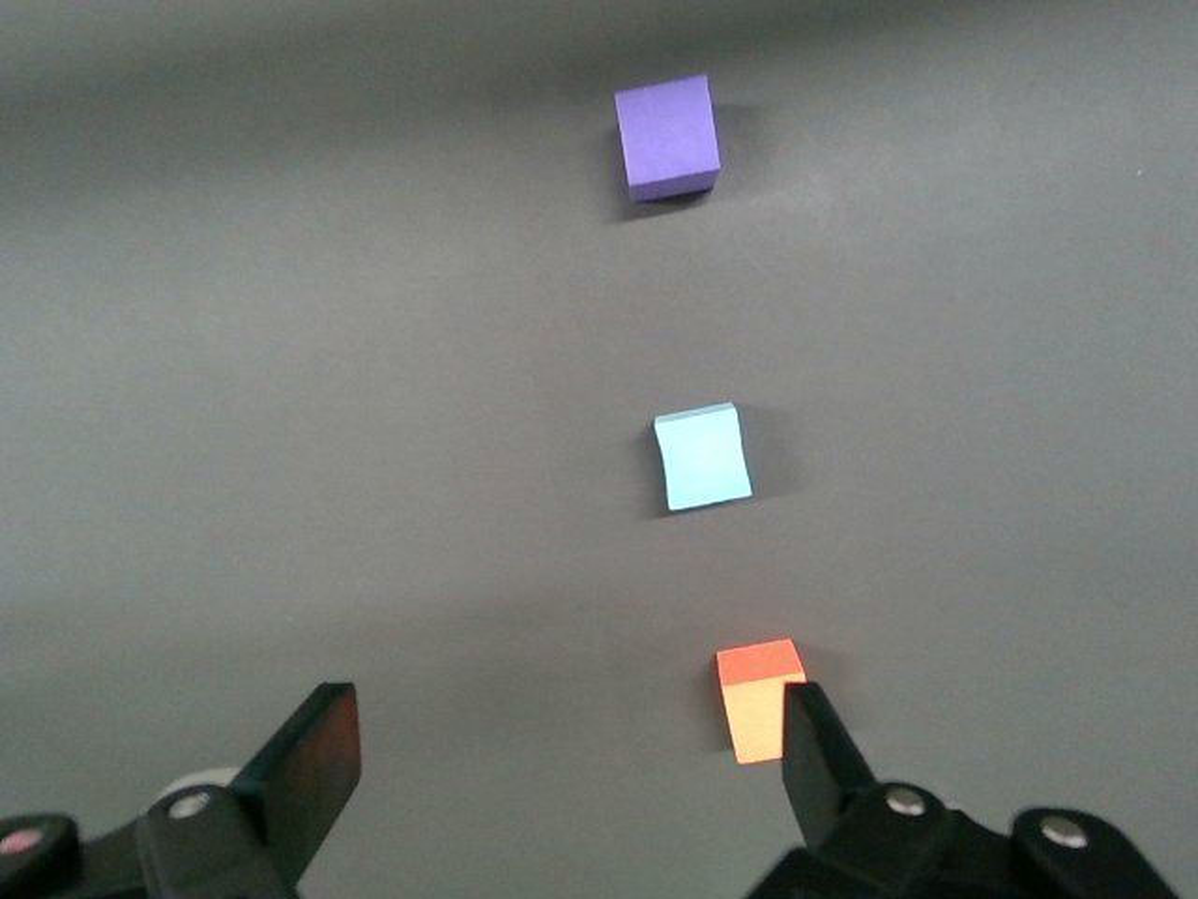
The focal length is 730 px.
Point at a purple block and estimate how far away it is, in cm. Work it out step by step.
Location: (667, 122)
Endpoints: (660, 85), (677, 194)
Apparent size = √((677 − 660)² + (194 − 85)²) = 110 px
Real size ≈ 7.0 cm
Depth = focal length × real size / apparent size = 730 × 7.0 / 110 = 46.5 cm
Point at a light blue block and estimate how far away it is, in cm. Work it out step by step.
Location: (701, 439)
Endpoints: (694, 410), (710, 502)
Apparent size = √((710 − 694)² + (502 − 410)²) = 93 px
Real size ≈ 6.4 cm
Depth = focal length × real size / apparent size = 730 × 6.4 / 93 = 50.2 cm
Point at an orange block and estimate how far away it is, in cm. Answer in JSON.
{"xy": [755, 673], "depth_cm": 53.8}
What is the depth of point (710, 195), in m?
0.533
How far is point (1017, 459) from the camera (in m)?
0.541
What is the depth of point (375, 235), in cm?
55.7
